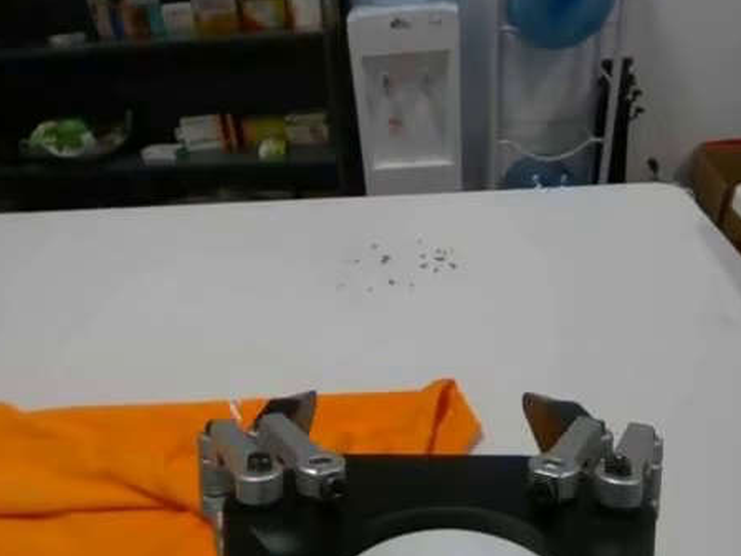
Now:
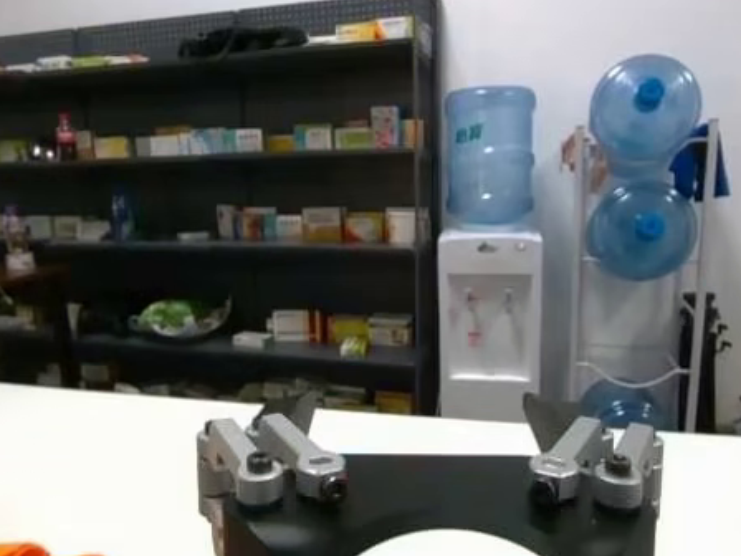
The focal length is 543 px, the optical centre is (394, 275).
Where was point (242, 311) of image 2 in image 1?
[145, 123]
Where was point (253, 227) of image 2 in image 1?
[136, 22]
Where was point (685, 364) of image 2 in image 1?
[600, 133]
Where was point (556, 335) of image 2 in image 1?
[478, 116]
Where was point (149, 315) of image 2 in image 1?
[40, 137]
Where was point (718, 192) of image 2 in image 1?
out of view
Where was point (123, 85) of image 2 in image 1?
out of view
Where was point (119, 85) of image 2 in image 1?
out of view
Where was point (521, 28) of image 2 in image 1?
out of view
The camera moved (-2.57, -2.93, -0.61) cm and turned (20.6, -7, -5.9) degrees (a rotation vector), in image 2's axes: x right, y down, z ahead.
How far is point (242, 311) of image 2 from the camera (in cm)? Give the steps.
Same point in image 1: (145, 123)
Lens distortion: small
Without the rotation = (145, 123) rotated by (-20.6, 7, 5.9) degrees = (235, 305)
Disparity in x = 235 - 242 = -7 px, too small to triangulate
Depth ≈ 220.3 cm
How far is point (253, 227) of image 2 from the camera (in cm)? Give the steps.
Same point in image 1: (136, 22)
Lens distortion: small
Without the rotation = (136, 22) rotated by (-20.6, 7, 5.9) degrees = (247, 221)
Disparity in x = 247 - 253 = -6 px, too small to triangulate
Depth ≈ 204.9 cm
